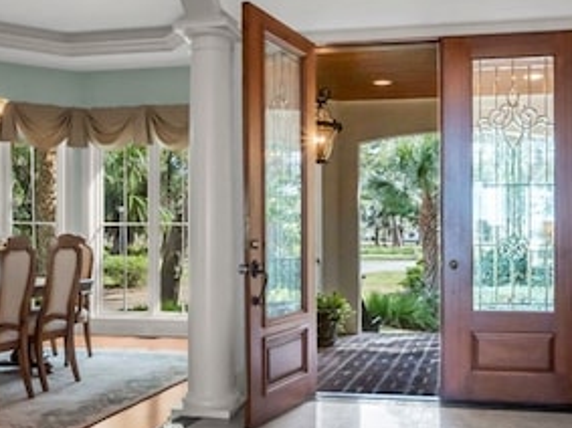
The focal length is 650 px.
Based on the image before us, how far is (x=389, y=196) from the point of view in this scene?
11.3 m

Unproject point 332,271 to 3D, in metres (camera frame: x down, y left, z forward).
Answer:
(0.77, -0.64, 8.59)

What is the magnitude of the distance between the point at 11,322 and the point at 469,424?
322cm

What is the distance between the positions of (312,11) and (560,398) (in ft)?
10.6

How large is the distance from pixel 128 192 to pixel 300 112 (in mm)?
4340

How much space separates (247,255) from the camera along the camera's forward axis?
3904 millimetres

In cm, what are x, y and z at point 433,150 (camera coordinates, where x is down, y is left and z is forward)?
(-95, -225, 975)

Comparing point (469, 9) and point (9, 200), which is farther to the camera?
point (9, 200)

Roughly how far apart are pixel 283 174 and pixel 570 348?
7.47 feet

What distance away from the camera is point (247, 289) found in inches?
154

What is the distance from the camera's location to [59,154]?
8550 mm

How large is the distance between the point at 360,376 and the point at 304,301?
129 centimetres

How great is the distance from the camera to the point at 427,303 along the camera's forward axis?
29.4ft

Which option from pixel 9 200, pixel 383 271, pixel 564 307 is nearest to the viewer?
pixel 564 307

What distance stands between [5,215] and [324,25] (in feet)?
17.2

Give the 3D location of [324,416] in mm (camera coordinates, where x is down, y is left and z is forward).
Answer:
(1343, -262, 4242)

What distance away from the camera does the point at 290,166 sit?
456cm

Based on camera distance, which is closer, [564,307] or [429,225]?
[564,307]

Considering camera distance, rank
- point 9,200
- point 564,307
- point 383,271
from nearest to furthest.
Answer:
point 564,307 < point 9,200 < point 383,271

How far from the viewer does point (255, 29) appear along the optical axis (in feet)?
13.2

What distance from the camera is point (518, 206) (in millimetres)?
4377

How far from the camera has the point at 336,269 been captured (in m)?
8.61

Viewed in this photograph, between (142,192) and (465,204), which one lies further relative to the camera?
(142,192)
